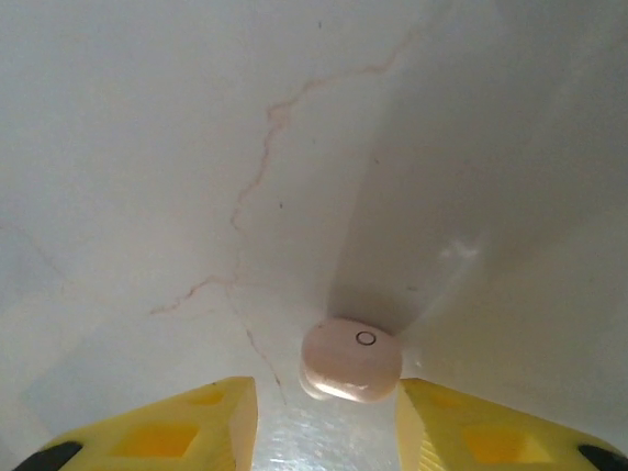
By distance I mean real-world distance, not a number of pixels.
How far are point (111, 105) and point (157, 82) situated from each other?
0.016 m

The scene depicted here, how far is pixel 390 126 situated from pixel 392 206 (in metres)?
0.014

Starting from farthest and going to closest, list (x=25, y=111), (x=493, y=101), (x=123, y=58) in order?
1. (x=25, y=111)
2. (x=123, y=58)
3. (x=493, y=101)

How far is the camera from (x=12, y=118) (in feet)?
0.362

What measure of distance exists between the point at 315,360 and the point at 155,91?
0.210 feet

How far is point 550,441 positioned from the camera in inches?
2.49

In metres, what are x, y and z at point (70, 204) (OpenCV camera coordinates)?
(-0.067, -0.008, 0.119)

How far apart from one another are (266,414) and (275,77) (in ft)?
0.334

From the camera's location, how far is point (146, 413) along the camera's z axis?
0.073 meters

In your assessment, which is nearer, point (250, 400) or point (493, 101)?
point (493, 101)

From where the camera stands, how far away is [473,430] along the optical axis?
69mm

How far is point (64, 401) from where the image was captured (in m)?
0.212

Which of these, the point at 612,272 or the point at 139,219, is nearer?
the point at 612,272

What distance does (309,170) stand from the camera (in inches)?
3.13

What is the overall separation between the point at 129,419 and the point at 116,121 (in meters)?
0.062

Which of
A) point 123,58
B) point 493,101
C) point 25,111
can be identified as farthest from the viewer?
point 25,111

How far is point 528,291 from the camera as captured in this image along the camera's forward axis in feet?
0.239

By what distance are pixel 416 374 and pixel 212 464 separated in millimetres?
51

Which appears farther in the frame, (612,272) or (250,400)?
(250,400)

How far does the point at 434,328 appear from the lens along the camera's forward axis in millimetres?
86

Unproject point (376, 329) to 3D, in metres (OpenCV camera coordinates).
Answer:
(0.013, 0.020, 0.092)

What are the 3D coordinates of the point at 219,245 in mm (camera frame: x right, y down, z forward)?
(-22, 2, 101)

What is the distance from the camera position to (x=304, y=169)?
0.080m
